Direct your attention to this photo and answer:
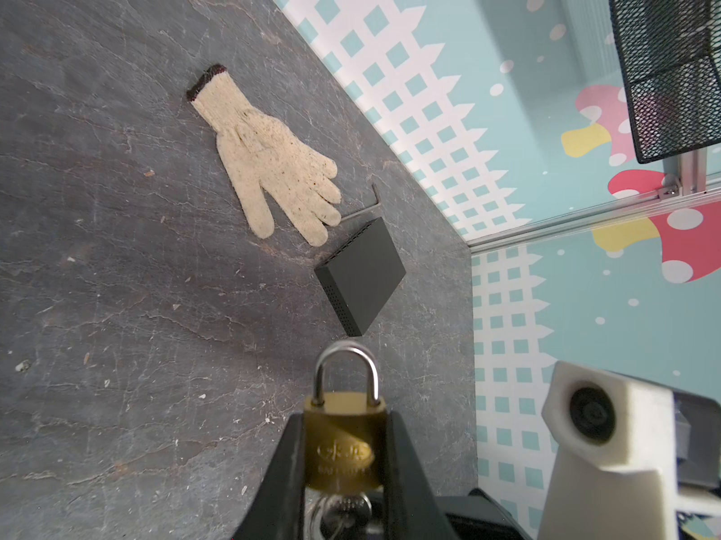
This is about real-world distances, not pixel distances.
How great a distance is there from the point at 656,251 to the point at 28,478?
3.074 feet

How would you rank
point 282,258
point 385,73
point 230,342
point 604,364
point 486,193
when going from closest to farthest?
point 230,342, point 282,258, point 385,73, point 604,364, point 486,193

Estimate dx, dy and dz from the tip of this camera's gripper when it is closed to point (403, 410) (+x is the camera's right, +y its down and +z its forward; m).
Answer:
(0.071, 0.153, 0.380)

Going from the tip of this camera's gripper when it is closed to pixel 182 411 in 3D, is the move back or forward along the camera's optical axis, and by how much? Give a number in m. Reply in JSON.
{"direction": "forward", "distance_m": 0.145}

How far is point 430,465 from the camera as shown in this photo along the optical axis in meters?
0.51

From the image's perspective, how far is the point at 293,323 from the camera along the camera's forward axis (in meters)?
0.34

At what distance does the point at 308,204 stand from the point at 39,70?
0.26 metres

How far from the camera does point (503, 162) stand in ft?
2.18

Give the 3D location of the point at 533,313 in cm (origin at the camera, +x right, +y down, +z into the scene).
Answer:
(40.3, 9.4, 74.2)

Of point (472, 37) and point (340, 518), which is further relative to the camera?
point (472, 37)

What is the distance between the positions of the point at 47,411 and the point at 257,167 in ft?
0.85

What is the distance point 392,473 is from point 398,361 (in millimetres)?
435

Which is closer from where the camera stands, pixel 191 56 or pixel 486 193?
pixel 191 56

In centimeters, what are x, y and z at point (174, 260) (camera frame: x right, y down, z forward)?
(-16.5, -0.8, 25.5)

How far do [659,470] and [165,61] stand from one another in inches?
16.70

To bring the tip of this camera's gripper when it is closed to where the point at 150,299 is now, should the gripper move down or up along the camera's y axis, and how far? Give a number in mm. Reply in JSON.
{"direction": "up", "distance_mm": 25}

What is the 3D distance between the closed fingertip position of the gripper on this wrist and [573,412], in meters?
0.11

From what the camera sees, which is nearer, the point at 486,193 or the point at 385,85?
the point at 385,85

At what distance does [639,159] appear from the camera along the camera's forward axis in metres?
0.43

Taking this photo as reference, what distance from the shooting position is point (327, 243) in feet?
1.35

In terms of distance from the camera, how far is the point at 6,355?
0.563 ft

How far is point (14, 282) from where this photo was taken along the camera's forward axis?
0.18 metres

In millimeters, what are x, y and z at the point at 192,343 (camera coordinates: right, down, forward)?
(-147, 60, 255)

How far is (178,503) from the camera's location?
0.23m

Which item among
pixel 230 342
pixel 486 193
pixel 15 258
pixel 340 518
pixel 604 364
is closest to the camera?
pixel 340 518

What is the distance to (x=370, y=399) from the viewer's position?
9.2 cm

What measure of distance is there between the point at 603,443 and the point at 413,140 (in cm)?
61.0
